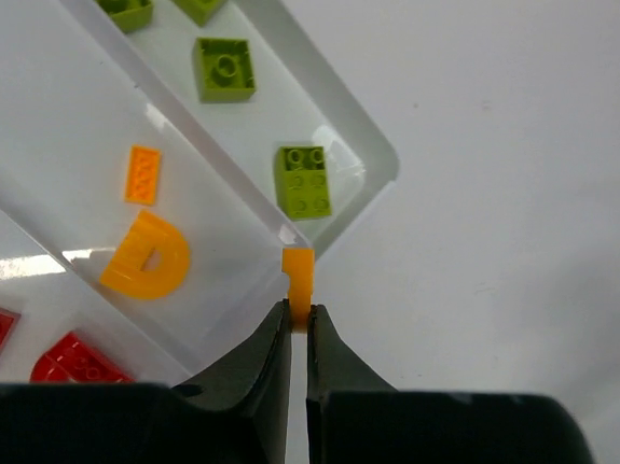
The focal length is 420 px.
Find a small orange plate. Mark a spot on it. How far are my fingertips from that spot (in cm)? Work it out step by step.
Where the fingertips would meet: at (300, 311), depth ≈ 14.9 cm
Small orange plate: at (143, 174), depth ≈ 24.5 cm
Ahead = object depth − fingertip depth = 24.5 − 14.9 = 9.6 cm
Right of the fingertips ≈ -9.5 cm
Down from the fingertips ≈ -6.8 cm
Distance = √(ahead² + right² + down²) = √(9.6² + (-9.5)² + (-6.8)²) = 15.1 cm
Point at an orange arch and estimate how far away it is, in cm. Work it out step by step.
Location: (146, 255)
Edge pixels: (130, 298), (174, 226)
Apparent size = √((174 − 130)² + (298 − 226)²) = 84 px
Real size ≈ 4.8 cm
Distance = focal length × real size / apparent size = 420 × 4.8 / 84 = 24.0 cm
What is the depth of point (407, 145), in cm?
34.2
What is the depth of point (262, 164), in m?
0.285
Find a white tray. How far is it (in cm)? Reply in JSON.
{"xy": [341, 99], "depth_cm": 28.3}
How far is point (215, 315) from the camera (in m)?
0.270
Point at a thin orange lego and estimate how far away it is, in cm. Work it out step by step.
Location: (298, 280)
Edge pixels: (298, 248), (298, 329)
Apparent size = 329 − 248 = 81 px
Real size ≈ 2.7 cm
Distance = focal length × real size / apparent size = 420 × 2.7 / 81 = 14.0 cm
